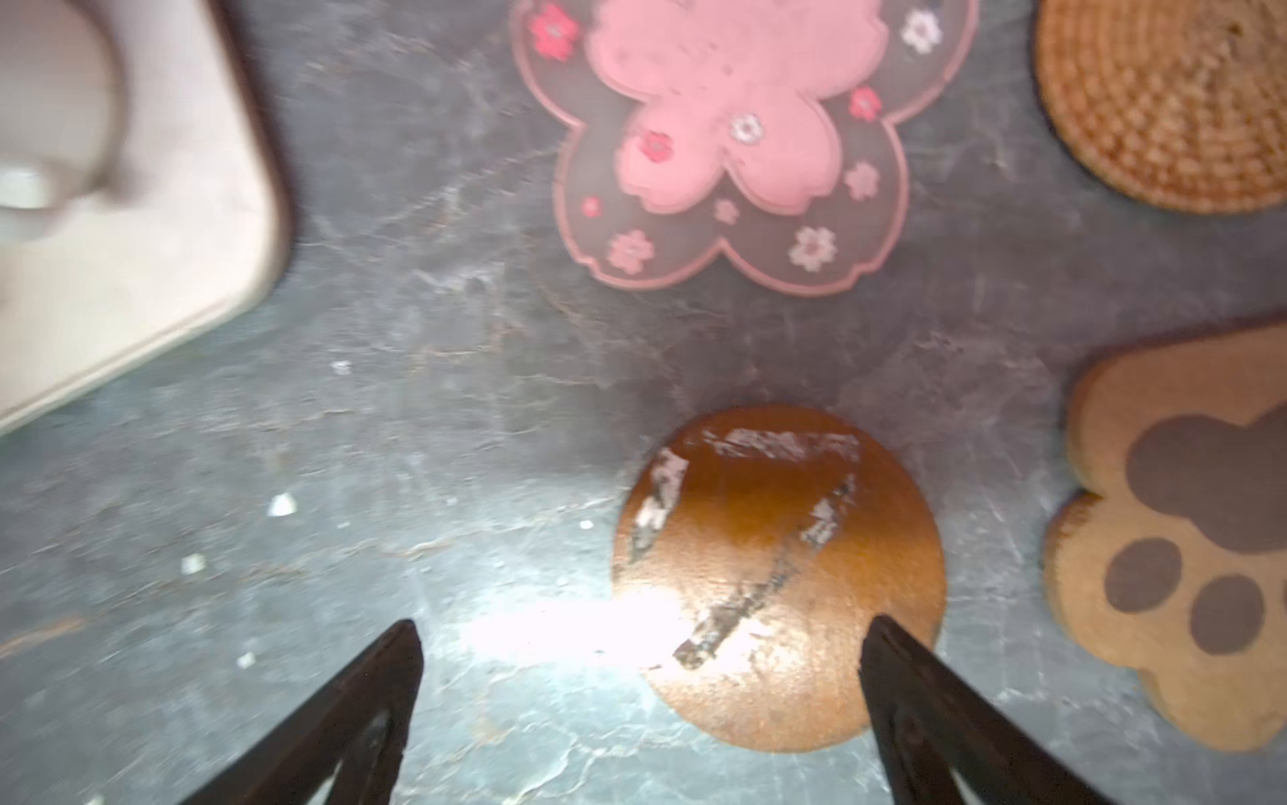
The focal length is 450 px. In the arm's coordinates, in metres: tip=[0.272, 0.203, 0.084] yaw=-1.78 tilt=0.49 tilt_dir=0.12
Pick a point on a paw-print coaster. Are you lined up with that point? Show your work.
Paw-print coaster: pixel (1168, 546)
Where the gripper would land: (658, 553)
Offset right in the picture: about 0.158 m
Offset up in the picture: about 0.005 m
Picture right, in the arm's axes = (cos(yaw), sin(yaw)) = (cos(-1.78), sin(-1.78)) = (-0.208, -0.978)
Picture up, in the arm's axes = (-sin(yaw), cos(yaw)) = (0.978, -0.208)
Move = offset right * picture right + offset up * picture up = 0.158 * (-0.208, -0.978) + 0.005 * (0.978, -0.208) = (-0.028, -0.156) m
New position = tip + move = (0.272, 0.203) + (-0.028, -0.156) = (0.244, 0.047) m
Distance to move = sqrt((-0.028)^2 + (-0.156)^2) = 0.158 m
Lined up (within 0.02 m)? 0.158 >= 0.02, so no
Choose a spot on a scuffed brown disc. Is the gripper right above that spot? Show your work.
Scuffed brown disc: pixel (793, 546)
Where the gripper would land: (658, 553)
Offset right in the picture: about 0.043 m
Offset up in the picture: about 0.004 m
Picture right, in the arm's axes = (cos(yaw), sin(yaw)) = (cos(-1.78), sin(-1.78)) = (-0.208, -0.978)
Picture up, in the arm's axes = (-sin(yaw), cos(yaw)) = (0.978, -0.208)
Move = offset right * picture right + offset up * picture up = 0.043 * (-0.208, -0.978) + 0.004 * (0.978, -0.208) = (-0.005, -0.043) m
New position = tip + move = (0.272, 0.203) + (-0.005, -0.043) = (0.267, 0.160) m
Distance to move = sqrt((-0.005)^2 + (-0.043)^2) = 0.043 m
Lined up (within 0.02 m)? 0.043 >= 0.02, so no
